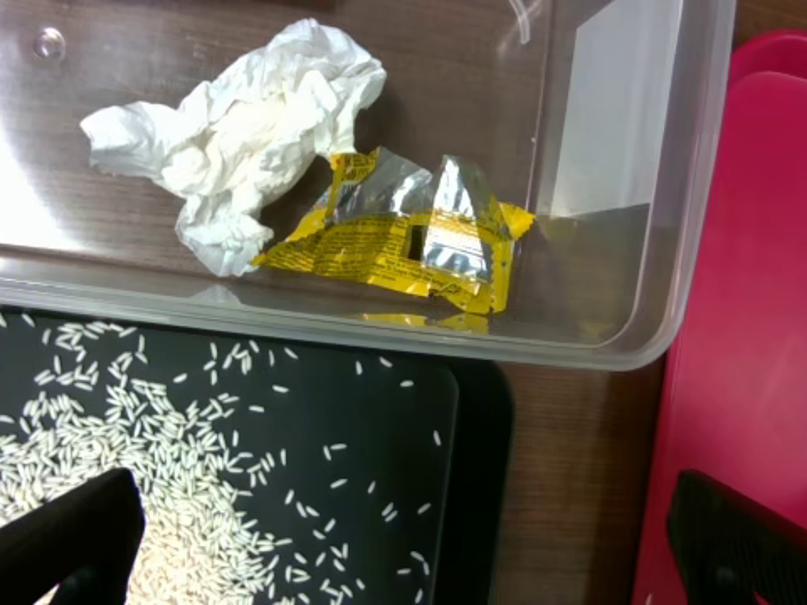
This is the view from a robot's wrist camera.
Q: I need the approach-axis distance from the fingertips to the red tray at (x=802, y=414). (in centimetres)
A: around 15.5 cm
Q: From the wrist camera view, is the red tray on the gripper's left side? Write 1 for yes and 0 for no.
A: 0
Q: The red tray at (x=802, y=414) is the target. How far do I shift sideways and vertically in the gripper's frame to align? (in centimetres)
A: 20.3 cm right, 10.1 cm down
